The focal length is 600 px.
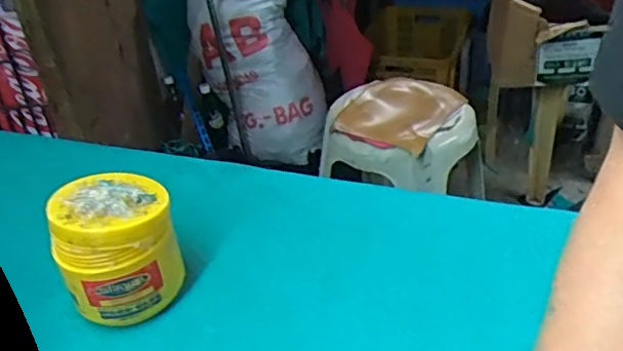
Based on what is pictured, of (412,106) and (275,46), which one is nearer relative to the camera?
(412,106)

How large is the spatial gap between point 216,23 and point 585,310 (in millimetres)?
1730

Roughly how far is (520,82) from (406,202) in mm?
928

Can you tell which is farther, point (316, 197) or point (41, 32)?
point (41, 32)

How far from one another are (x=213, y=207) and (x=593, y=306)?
0.386m

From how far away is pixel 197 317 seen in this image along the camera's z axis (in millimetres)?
507

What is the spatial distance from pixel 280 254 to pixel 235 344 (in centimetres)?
10.5

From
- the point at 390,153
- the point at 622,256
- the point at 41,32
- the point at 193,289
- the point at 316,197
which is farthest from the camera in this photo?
the point at 41,32

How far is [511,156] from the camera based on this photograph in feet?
6.284

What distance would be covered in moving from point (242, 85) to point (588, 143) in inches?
43.58

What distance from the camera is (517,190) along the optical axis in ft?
5.603

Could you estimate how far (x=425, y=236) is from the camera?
57.3 centimetres

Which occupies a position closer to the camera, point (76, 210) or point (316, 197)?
point (76, 210)

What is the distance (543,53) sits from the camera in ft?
4.318

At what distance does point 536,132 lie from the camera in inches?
63.01

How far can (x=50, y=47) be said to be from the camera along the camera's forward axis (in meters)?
1.299

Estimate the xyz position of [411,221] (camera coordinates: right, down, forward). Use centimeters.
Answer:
(9.9, 4.5, 58.9)

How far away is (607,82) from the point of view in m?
0.279

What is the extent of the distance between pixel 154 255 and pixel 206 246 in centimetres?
8.6

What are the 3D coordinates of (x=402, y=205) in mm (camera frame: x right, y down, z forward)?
(92, 31, 605)

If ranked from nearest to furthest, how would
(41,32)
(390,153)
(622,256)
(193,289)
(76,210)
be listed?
1. (622,256)
2. (76,210)
3. (193,289)
4. (390,153)
5. (41,32)

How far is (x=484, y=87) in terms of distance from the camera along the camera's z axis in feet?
6.700

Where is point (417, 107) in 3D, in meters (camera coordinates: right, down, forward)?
(0.202, -0.130, 1.139)
